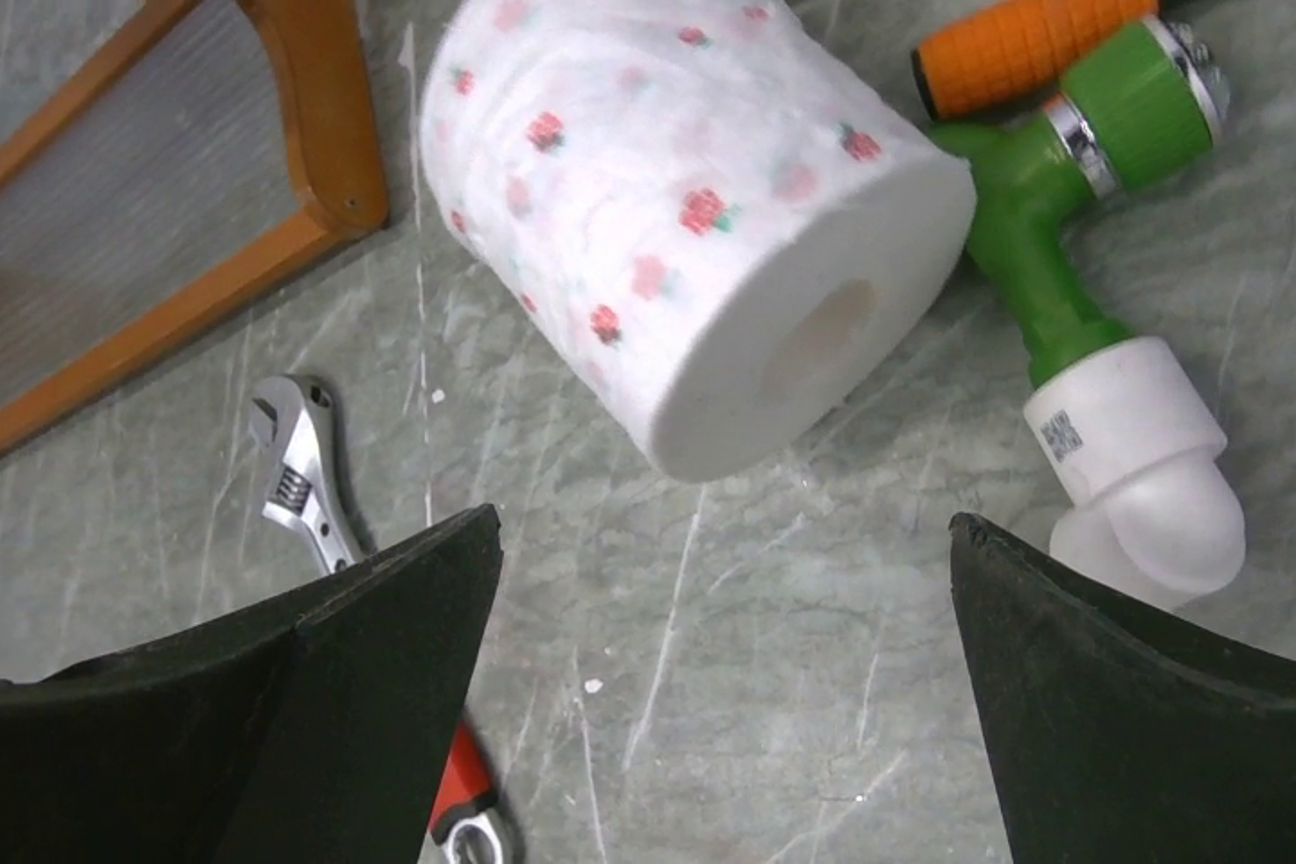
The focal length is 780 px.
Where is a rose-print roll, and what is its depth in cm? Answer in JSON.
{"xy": [688, 188], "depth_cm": 16.6}
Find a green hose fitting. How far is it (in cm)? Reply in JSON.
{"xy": [1129, 125], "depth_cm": 19.0}
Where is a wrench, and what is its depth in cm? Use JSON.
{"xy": [292, 422], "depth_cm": 36.2}
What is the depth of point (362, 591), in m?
0.100
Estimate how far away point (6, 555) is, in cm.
52.1
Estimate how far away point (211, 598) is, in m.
0.414
